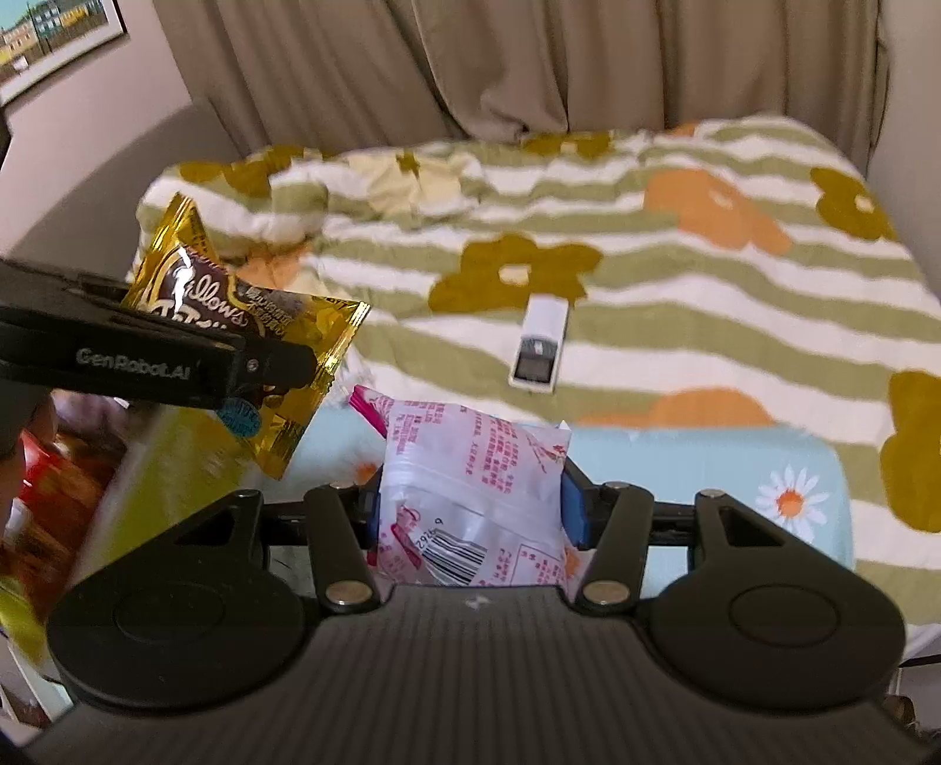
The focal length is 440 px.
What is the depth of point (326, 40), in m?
1.031
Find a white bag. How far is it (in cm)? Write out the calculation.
Location: (469, 489)
Endpoints: (380, 485), (560, 489)
Size in pixels = √((560 − 380)² + (489 − 485)²) = 180 px
Actual size ≈ 4.7 cm
Depth = focal length × actual size ÷ size in pixels = 440 × 4.7 ÷ 180 = 11.5 cm
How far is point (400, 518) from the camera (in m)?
0.102
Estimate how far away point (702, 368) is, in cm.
46.3
